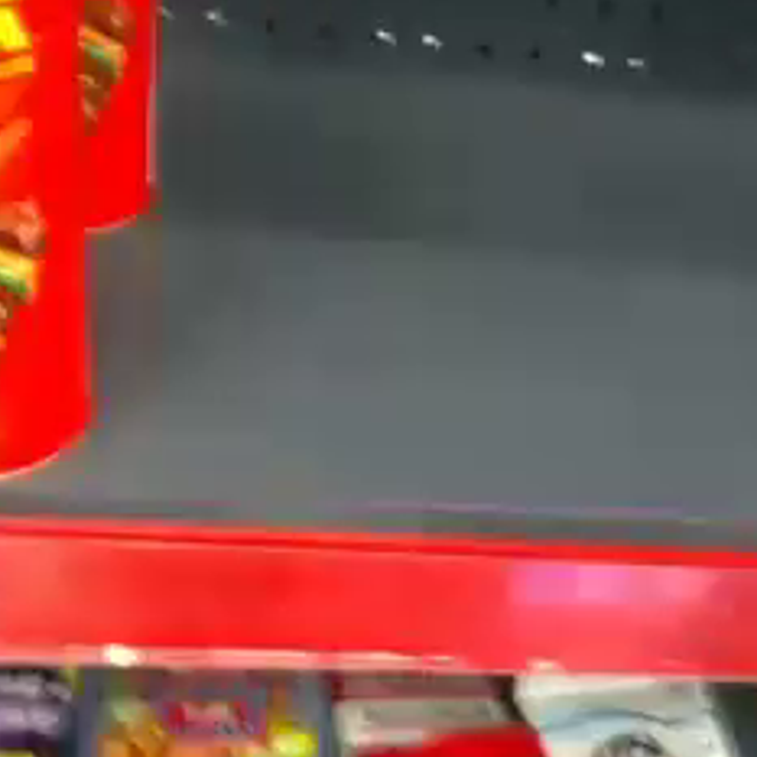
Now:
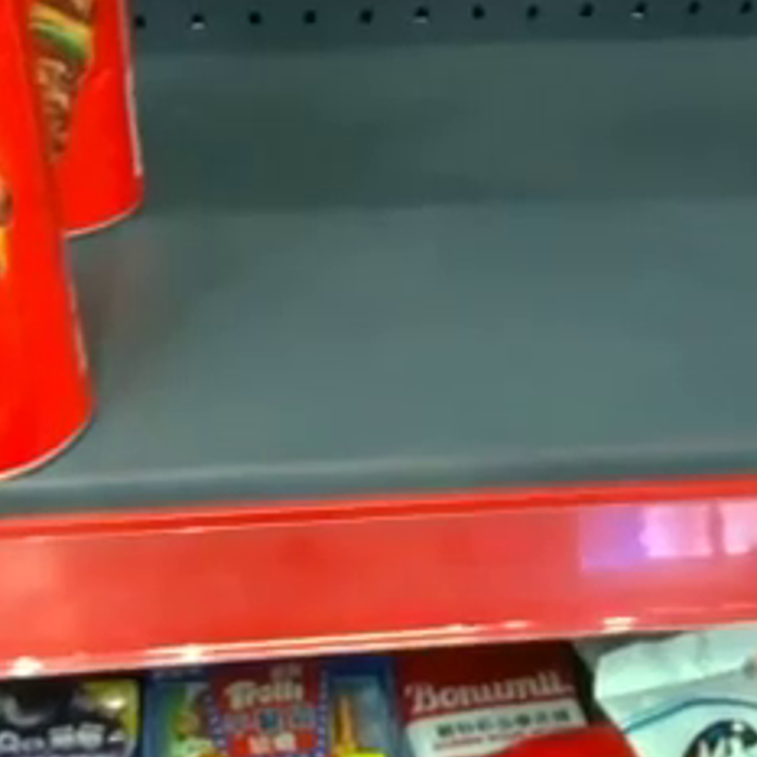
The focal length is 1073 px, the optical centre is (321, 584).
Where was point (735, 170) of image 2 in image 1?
[705, 243]
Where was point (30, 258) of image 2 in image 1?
[56, 286]
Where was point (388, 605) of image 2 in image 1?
[346, 632]
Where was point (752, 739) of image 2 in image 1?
[654, 751]
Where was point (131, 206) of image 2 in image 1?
[142, 211]
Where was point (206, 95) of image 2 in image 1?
[217, 99]
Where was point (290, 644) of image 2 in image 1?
[254, 657]
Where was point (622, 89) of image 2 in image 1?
[610, 144]
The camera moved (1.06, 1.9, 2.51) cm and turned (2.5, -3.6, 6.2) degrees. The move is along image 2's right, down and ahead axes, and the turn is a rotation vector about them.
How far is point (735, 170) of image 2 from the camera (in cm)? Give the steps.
Same point in image 1: (705, 243)
Lens distortion: small
With the camera's turn undone = (705, 243) rotated by (-2.5, 3.6, -6.2) degrees = (739, 243)
Shift in y = 243 - 170 = 73 px
Pixels from centre = 243 - 584 = -341 px
Depth = (focal length · move down - pixels from centre · move ahead) / shift = (1073 · 1.9 - (-341) · 2.51) / 73 = (2038.7 - (-855.91)) / 73 = 2894.61 / 73 = 39.7 cm
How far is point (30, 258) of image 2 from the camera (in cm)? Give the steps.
Same point in image 1: (56, 286)
Lens distortion: small
With the camera's turn undone = (56, 286) rotated by (-2.5, 3.6, -6.2) degrees = (102, 365)
Shift in y = 365 - 258 = 107 px
Pixels from centre = 365 - 584 = -219 px
Depth = (focal length · move down - pixels from centre · move ahead) / shift = (1073 · 1.9 - (-219) · 2.51) / 107 = (2038.7 - (-549.69)) / 107 = 2588.39 / 107 = 24.2 cm
